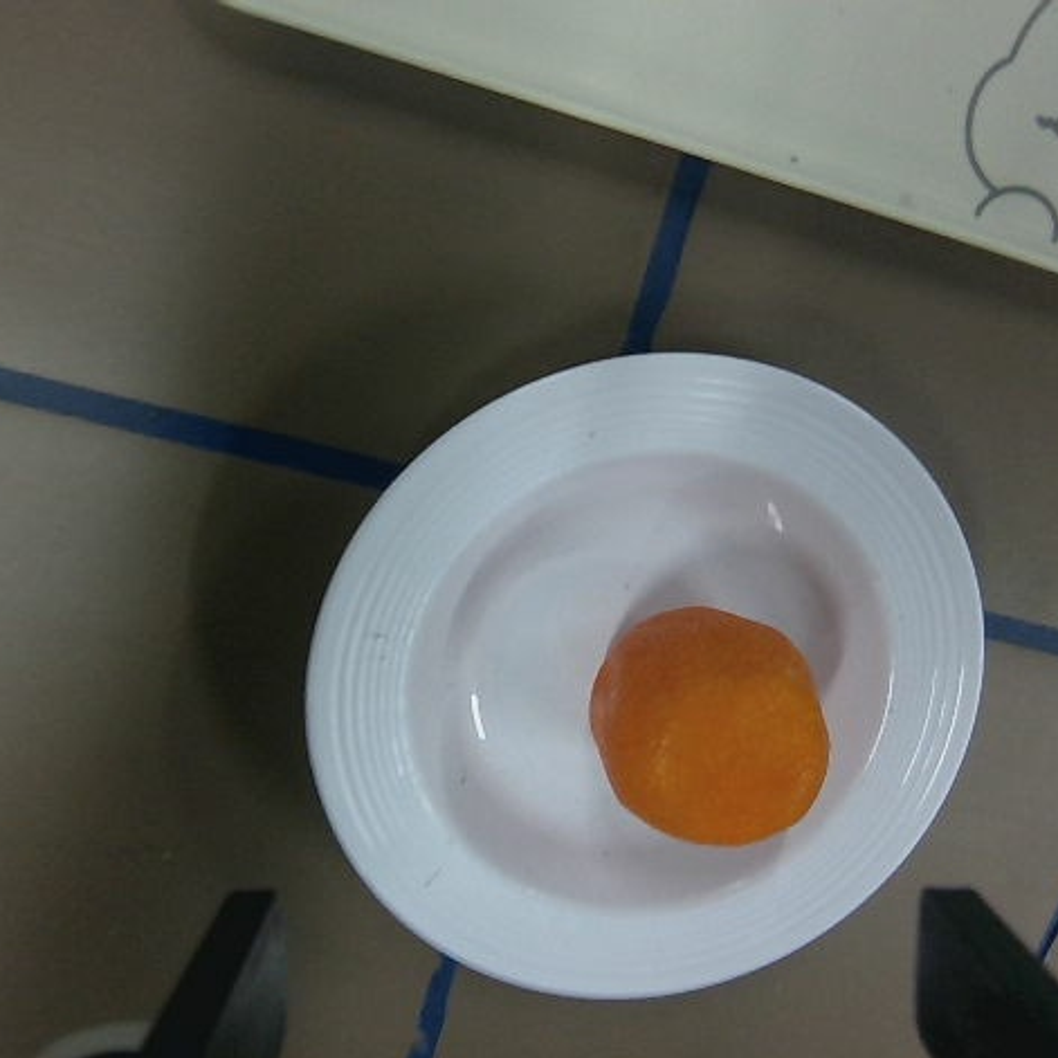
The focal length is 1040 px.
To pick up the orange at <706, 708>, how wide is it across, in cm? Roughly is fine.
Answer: 7 centimeters
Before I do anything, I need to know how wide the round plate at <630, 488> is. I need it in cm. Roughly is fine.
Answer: 22 centimeters
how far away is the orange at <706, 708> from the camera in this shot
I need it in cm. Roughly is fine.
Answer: 30 centimeters
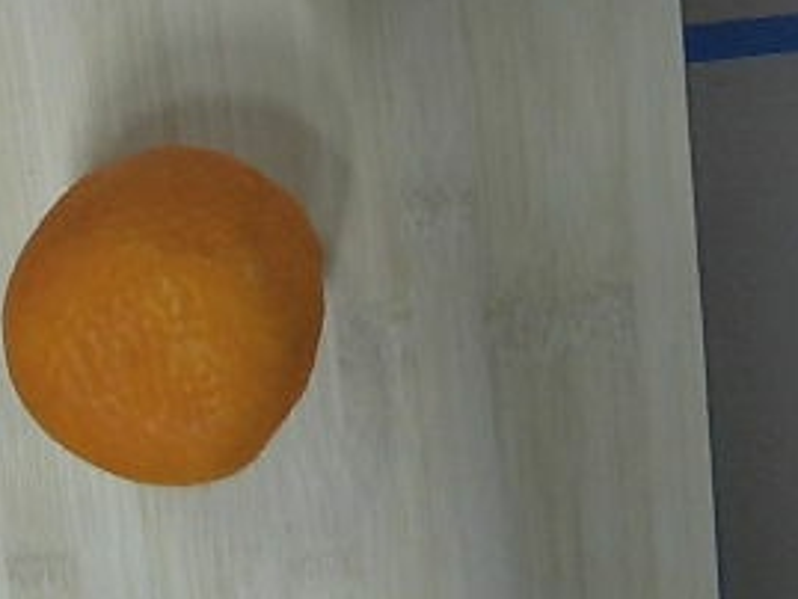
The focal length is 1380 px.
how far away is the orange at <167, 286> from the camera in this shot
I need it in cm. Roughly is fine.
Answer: 28 centimeters
